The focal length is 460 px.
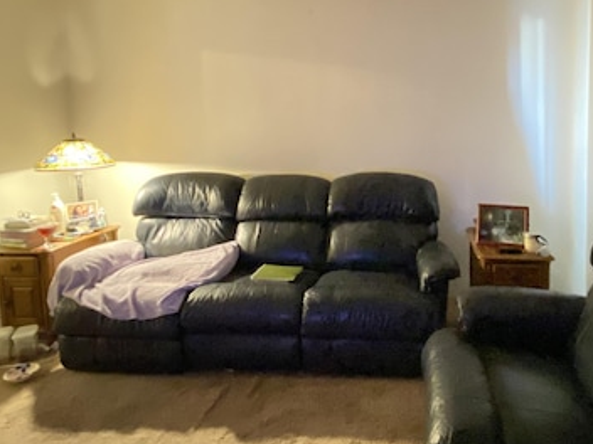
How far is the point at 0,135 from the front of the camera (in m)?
3.54

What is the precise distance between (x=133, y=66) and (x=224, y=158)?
1.03 meters

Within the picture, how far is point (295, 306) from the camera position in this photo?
8.51 feet

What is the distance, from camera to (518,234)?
2.59 meters

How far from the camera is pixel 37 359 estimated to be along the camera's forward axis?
10.3 ft

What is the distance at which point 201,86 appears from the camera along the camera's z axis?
3.67 m

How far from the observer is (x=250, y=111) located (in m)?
3.60

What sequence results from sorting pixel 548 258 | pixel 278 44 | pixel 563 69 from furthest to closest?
pixel 278 44
pixel 563 69
pixel 548 258

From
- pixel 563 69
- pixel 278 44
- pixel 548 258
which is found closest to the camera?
pixel 548 258

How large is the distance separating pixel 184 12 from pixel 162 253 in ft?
6.02

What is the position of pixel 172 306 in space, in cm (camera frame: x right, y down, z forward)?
(-63, 43, 274)

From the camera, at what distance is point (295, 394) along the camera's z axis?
99.5 inches

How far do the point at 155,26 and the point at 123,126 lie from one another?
0.85m

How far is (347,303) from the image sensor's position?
2.52 meters

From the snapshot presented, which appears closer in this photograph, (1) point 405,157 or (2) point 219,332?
(2) point 219,332

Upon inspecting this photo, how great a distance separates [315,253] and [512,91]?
181cm

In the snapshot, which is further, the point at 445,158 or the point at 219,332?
the point at 445,158

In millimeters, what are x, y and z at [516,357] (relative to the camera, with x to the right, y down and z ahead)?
(892, 544, 1799)

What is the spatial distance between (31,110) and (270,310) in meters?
2.50

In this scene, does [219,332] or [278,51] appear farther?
[278,51]

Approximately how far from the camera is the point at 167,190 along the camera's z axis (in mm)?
3510

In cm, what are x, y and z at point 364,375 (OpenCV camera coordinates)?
(40, 82, 261)

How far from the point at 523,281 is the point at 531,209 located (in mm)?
910
